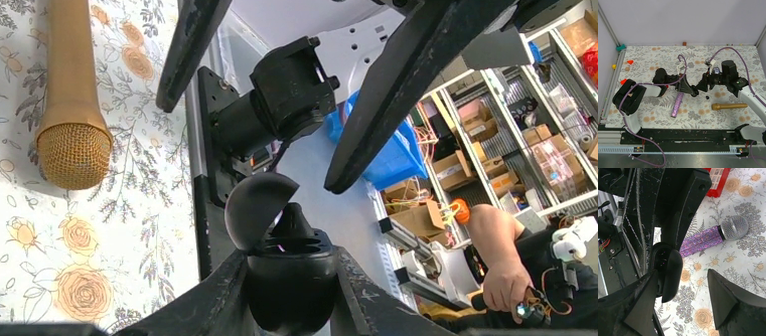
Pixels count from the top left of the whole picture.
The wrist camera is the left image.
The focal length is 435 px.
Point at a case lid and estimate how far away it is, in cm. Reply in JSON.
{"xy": [261, 211], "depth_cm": 11.0}
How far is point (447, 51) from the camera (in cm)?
11.6
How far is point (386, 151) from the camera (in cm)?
87.7
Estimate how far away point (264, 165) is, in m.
0.564
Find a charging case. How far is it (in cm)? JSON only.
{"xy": [291, 282], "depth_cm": 10.6}
